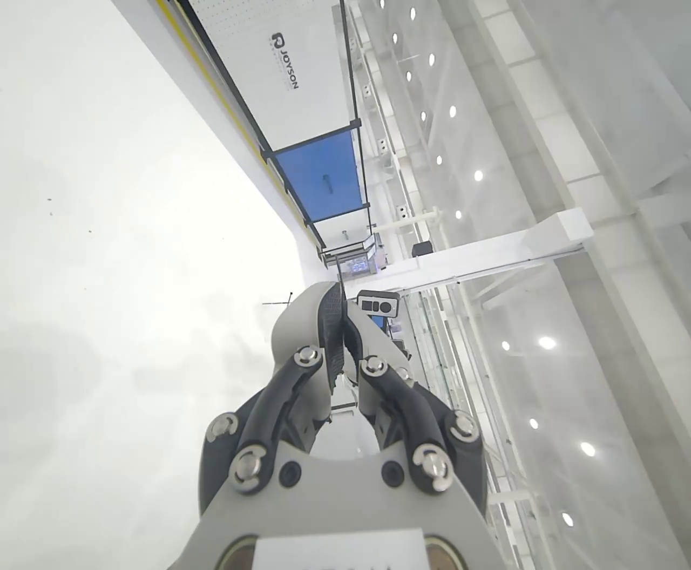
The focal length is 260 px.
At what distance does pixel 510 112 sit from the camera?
11.586 ft

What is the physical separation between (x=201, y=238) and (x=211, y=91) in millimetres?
2204

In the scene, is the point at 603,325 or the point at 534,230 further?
the point at 534,230

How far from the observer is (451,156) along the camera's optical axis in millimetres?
4506

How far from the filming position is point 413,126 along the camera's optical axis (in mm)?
5042

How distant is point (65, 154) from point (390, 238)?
492.3 cm

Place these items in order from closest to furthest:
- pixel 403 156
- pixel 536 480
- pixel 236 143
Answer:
pixel 236 143, pixel 536 480, pixel 403 156

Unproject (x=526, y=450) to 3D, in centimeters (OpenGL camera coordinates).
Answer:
(316.8, -255.8, -414.1)

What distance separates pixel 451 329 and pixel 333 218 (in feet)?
11.95

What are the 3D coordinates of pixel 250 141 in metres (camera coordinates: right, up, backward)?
(-0.862, 1.514, -2.281)

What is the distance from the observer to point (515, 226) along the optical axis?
3.65 metres

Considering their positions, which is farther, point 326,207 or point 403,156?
point 403,156

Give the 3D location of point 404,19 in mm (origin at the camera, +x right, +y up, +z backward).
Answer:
(1146, 5252, -4416)

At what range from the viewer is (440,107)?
172.08 inches

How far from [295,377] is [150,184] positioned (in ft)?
1.04

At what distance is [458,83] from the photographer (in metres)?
4.05

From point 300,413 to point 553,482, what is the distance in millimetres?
5526

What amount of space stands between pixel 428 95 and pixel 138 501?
614.8cm

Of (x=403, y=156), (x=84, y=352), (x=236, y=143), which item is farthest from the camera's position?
(x=403, y=156)

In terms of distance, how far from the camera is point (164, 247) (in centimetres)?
27.1

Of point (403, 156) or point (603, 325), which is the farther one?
point (403, 156)

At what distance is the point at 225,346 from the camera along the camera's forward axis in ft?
1.10

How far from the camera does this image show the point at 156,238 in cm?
26.3
